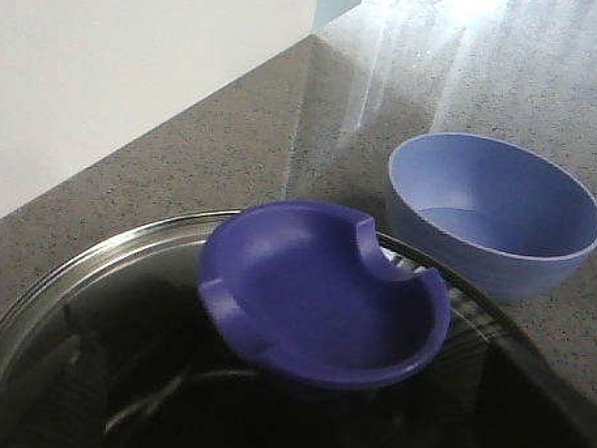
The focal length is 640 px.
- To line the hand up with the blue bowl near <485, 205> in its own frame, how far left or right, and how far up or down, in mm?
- Right by 154 millimetres; down by 112 millimetres.
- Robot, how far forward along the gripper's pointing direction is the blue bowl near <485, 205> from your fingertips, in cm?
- 37.9 centimetres.
